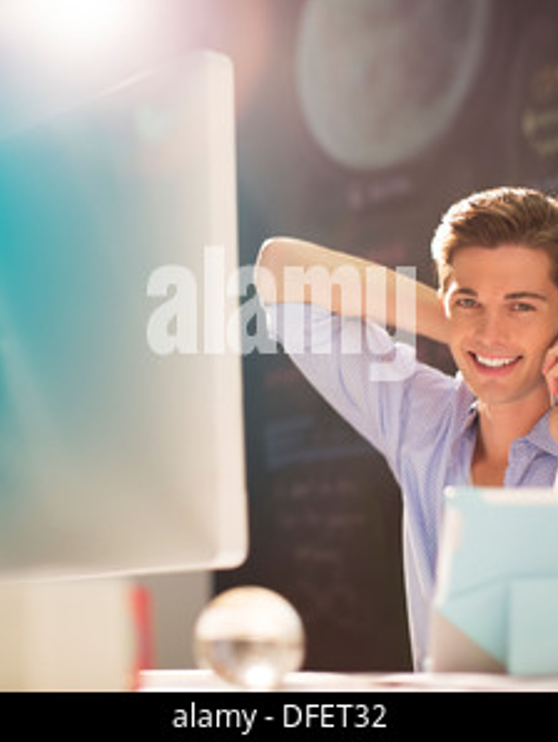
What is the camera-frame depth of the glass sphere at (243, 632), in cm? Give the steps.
Opposite edges: (194, 638), (305, 638)
Actual size across the line of sight: about 8.4 cm
Size in pixels = 305 - 194 = 111 px
Focal length: about 1220 px
Depth = focal length * actual size / size in pixels = 1220 * 8.4 / 111 = 92.3 cm
